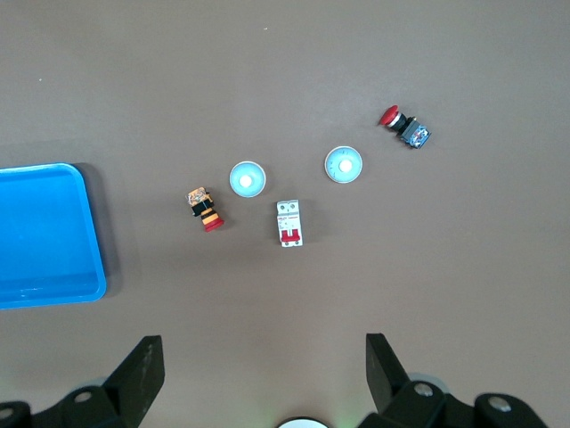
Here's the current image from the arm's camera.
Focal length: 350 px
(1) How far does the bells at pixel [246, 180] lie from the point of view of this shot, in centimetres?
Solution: 58.1 cm.
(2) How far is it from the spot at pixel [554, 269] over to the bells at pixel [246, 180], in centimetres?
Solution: 58.6 cm.
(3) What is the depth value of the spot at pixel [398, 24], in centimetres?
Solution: 55.9 cm.
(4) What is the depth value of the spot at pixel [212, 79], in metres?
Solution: 0.590 m.
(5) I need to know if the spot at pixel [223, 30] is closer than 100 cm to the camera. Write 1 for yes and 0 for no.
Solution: 1
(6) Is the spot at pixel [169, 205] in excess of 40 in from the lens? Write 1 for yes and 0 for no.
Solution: 0
